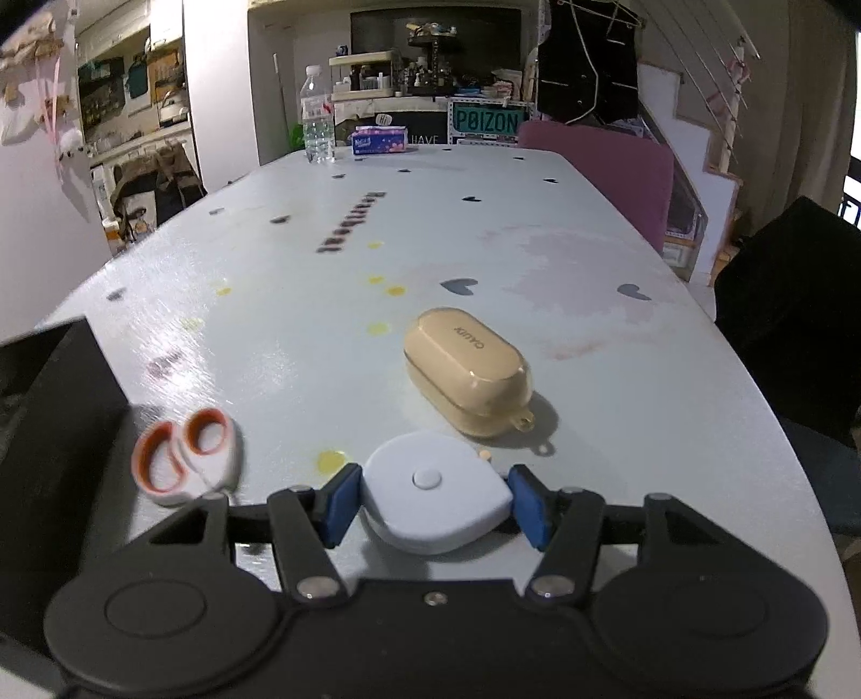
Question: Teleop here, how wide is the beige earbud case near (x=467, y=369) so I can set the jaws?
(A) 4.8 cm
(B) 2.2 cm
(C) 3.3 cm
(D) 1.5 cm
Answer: (A)

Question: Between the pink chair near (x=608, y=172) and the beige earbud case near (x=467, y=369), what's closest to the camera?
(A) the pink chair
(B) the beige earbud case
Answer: (B)

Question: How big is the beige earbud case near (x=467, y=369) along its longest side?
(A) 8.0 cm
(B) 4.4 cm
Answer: (A)

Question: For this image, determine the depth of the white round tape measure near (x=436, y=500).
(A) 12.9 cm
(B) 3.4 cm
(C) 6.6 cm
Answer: (A)

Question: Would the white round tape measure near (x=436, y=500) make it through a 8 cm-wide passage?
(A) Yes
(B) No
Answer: (A)

